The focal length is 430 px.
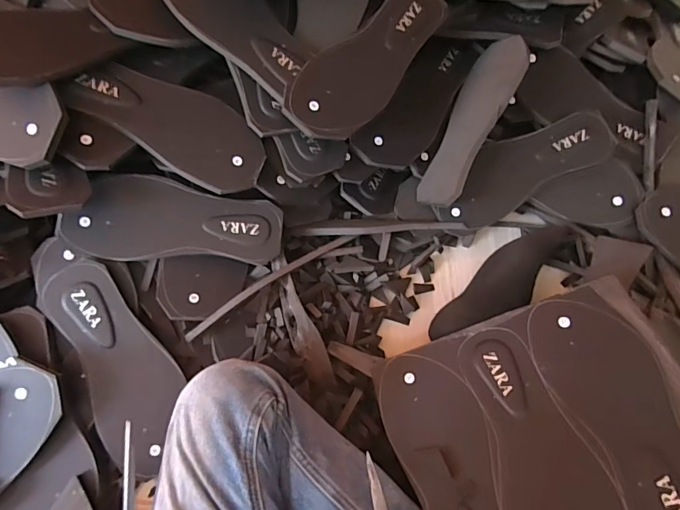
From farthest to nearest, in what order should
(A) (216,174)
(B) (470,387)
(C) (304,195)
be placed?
1. (C) (304,195)
2. (A) (216,174)
3. (B) (470,387)

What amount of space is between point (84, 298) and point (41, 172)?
0.466ft

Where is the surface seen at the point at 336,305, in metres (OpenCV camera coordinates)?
(-0.005, 0.065, 0.565)

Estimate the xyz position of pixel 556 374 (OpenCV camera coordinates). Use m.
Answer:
(0.220, 0.122, 0.440)

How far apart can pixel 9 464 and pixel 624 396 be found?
1.998 feet

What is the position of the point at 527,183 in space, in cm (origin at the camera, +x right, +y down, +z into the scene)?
(25.4, -9.8, 59.0)

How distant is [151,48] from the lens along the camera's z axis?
1.695ft

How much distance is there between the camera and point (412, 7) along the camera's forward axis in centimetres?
54.5

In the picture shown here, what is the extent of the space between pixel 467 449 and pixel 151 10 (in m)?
0.598

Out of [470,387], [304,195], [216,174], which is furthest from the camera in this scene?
[304,195]

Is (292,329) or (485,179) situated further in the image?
(485,179)

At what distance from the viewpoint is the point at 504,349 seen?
46.6 cm

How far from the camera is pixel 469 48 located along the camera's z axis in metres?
0.628

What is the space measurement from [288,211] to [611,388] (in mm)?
410

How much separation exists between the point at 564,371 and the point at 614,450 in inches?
3.04

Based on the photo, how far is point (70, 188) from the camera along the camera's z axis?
46.9cm

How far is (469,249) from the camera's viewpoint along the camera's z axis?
620 mm

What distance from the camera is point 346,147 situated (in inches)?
21.70

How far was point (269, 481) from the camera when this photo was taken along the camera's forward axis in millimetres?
383

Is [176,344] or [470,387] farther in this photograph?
[176,344]

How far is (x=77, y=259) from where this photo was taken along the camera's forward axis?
499 millimetres

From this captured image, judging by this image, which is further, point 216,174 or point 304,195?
point 304,195

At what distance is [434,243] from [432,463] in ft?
0.921
